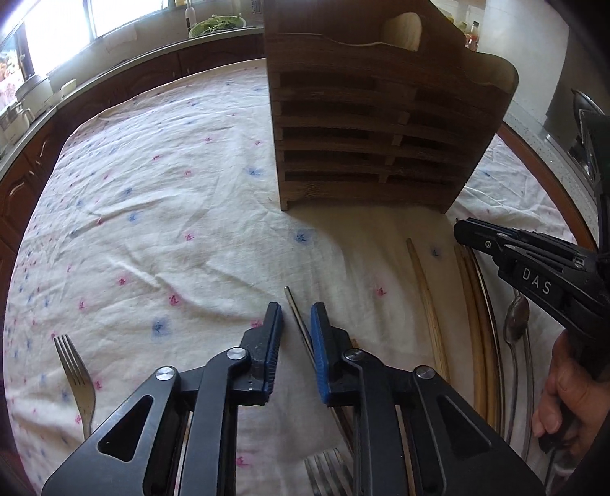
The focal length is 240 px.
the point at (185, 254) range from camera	14.2 cm.
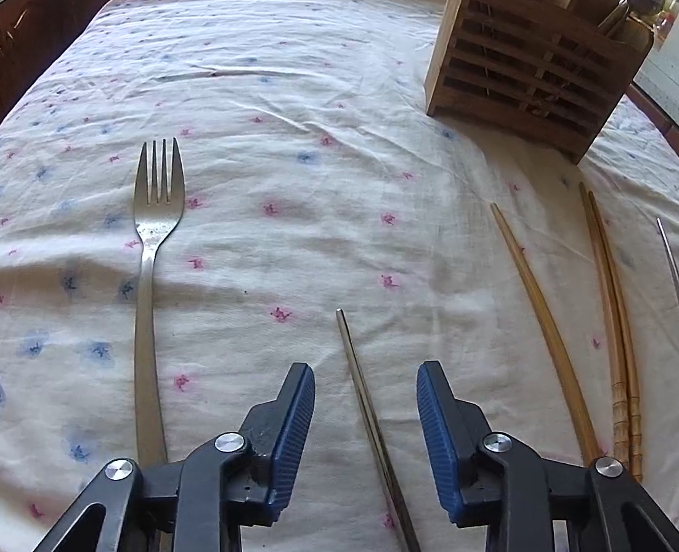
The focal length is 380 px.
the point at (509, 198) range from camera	21.8 cm.
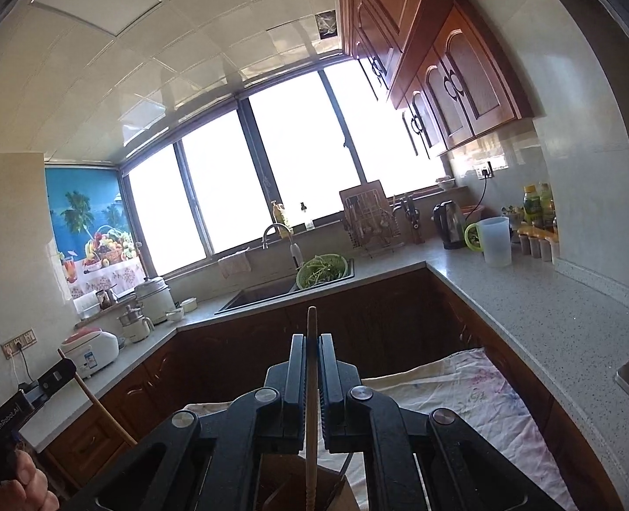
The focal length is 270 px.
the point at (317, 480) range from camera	22.0 cm.
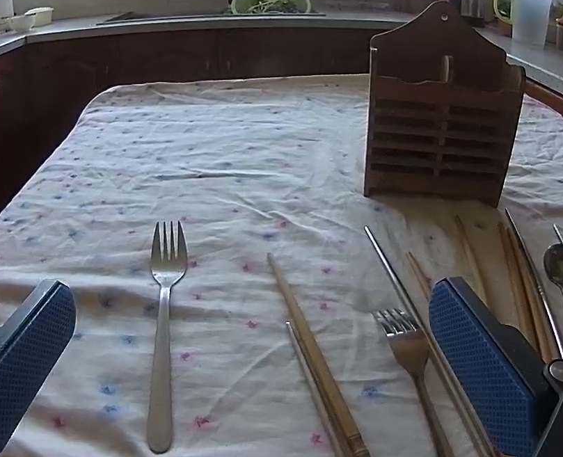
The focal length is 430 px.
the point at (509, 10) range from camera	104.7 cm.
